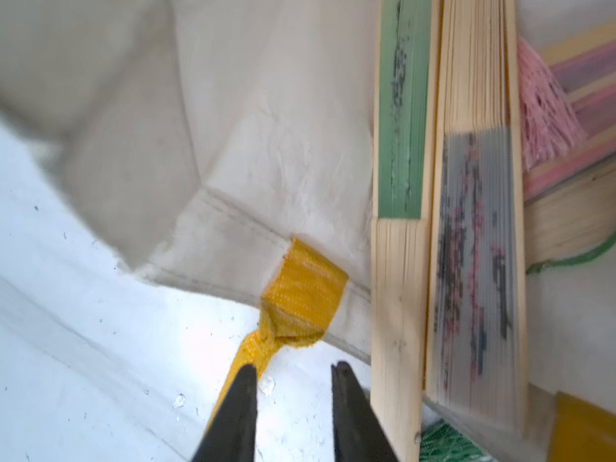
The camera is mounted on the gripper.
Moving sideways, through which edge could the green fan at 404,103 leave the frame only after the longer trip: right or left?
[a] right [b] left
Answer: [b]
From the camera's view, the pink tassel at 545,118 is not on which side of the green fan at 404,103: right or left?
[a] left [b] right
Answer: [a]
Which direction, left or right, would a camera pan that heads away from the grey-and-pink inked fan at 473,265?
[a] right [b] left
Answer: [b]
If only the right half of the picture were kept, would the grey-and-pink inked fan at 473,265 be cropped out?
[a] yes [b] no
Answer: [b]
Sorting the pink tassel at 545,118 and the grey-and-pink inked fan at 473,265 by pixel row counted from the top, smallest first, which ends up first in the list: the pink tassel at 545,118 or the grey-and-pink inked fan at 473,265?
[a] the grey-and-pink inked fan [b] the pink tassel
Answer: [b]
